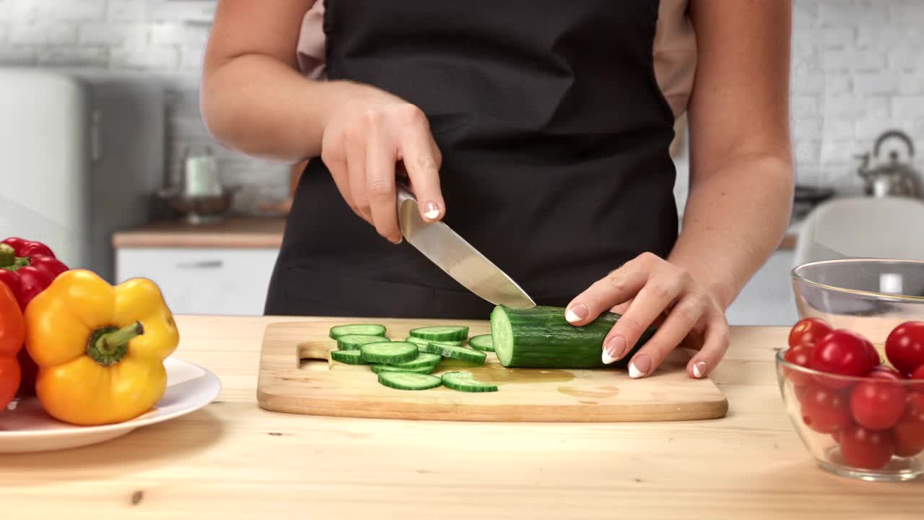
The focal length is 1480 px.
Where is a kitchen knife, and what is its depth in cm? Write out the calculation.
Position in the image: (458, 256)
Edge pixels: (398, 204), (527, 308)
Apparent span = √((527 − 398)² + (308 − 204)²) = 166 px
Real span ≈ 12.0 cm
Distance from the camera = focal length × real span / apparent span = 1480 × 12.0 / 166 = 107.0 cm
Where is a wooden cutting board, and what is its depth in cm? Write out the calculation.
Position in the image: (515, 396)
Edge pixels: (260, 370), (726, 404)
Apparent span = √((726 − 260)² + (404 − 370)²) = 467 px
Real span ≈ 29.2 cm
Distance from the camera = focal length × real span / apparent span = 1480 × 29.2 / 467 = 92.5 cm
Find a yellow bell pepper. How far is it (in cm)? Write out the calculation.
Position in the image: (99, 347)
Edge pixels: (93, 273), (102, 423)
Apparent span = √((102 − 93)² + (423 − 273)²) = 150 px
Real span ≈ 8.4 cm
Distance from the camera = focal length × real span / apparent span = 1480 × 8.4 / 150 = 82.9 cm
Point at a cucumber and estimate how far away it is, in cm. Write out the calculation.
Position in the image: (551, 339)
Edge pixels: (491, 333), (640, 346)
Apparent span = √((640 − 491)² + (346 − 333)²) = 150 px
Real span ≈ 10.0 cm
Distance from the camera = focal length × real span / apparent span = 1480 × 10.0 / 150 = 98.7 cm
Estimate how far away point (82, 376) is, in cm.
81.7
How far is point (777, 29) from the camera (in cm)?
120.6
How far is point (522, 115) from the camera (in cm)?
119.4
